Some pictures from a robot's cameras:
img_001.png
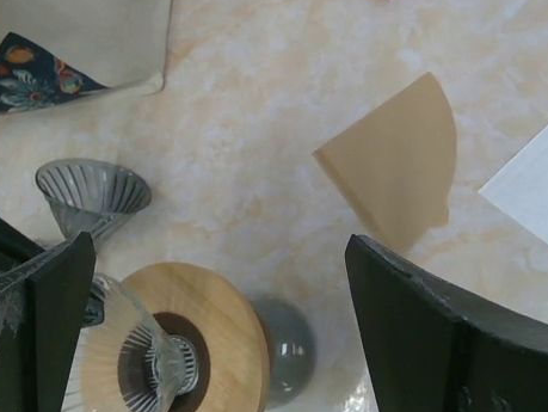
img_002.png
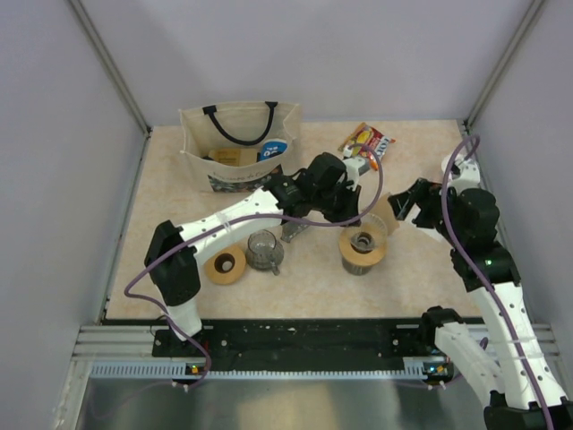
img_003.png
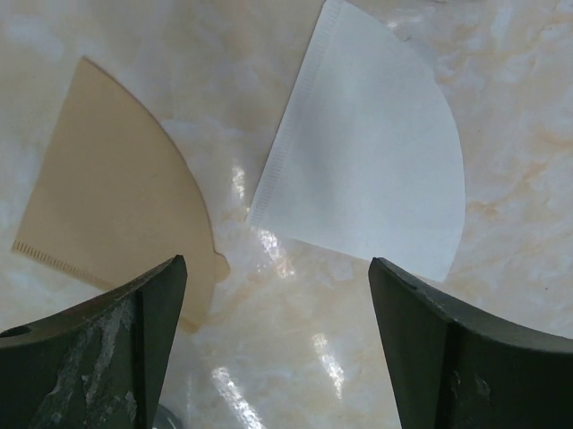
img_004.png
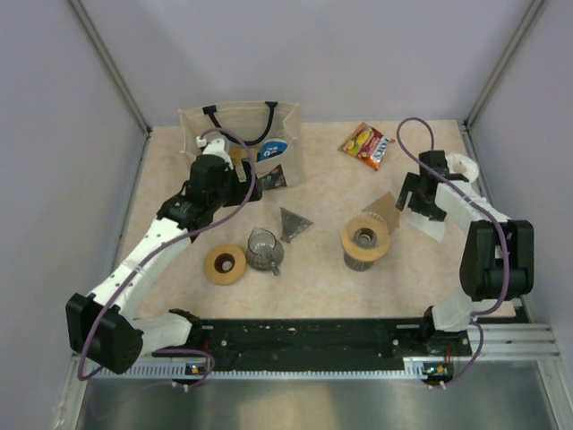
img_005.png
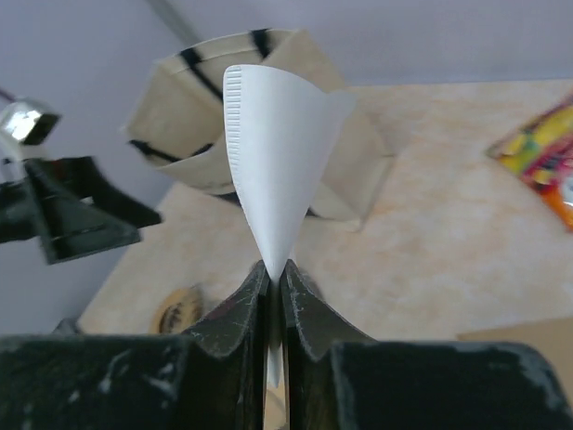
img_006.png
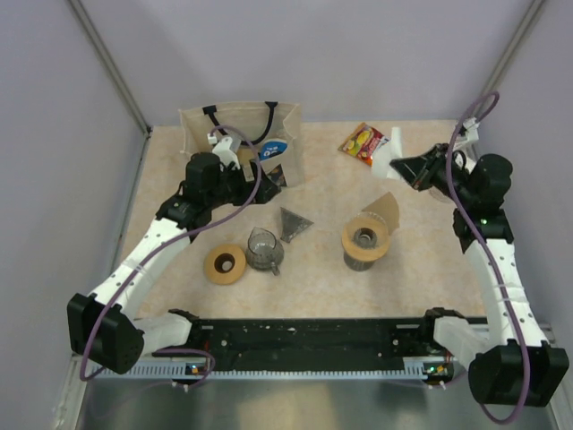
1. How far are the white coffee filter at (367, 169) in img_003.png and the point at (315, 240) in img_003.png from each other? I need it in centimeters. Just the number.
4.8
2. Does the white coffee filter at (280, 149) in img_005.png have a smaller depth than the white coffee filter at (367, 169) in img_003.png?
Yes
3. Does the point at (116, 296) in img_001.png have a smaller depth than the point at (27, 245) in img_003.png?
No
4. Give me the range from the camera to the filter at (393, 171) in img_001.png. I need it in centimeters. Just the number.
39.1
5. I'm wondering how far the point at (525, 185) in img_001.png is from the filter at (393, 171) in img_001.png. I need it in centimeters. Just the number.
9.4
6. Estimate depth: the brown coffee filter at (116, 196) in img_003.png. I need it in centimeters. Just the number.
18.5
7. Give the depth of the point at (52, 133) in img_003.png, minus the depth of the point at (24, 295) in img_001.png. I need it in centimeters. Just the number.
7.8
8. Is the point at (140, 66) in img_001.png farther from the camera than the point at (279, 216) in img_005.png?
Yes
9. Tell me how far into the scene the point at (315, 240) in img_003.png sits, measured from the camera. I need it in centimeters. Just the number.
19.6
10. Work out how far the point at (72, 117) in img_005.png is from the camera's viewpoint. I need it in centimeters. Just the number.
77.4
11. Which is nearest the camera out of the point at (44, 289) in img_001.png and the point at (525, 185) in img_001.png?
point at (44, 289) in img_001.png
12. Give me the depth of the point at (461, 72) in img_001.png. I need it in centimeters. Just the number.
39.1
